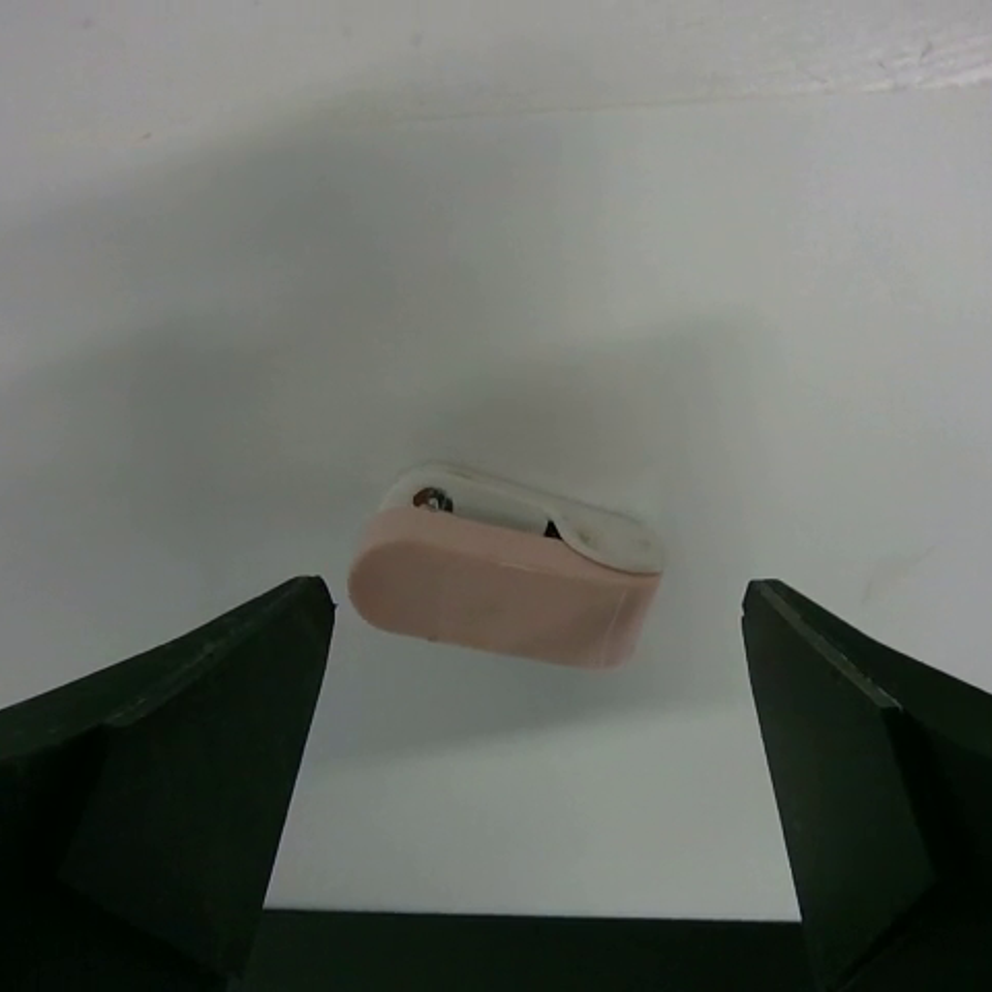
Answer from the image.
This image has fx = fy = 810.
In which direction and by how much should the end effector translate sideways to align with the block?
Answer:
6 mm left
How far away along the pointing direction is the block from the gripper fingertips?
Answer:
8 mm
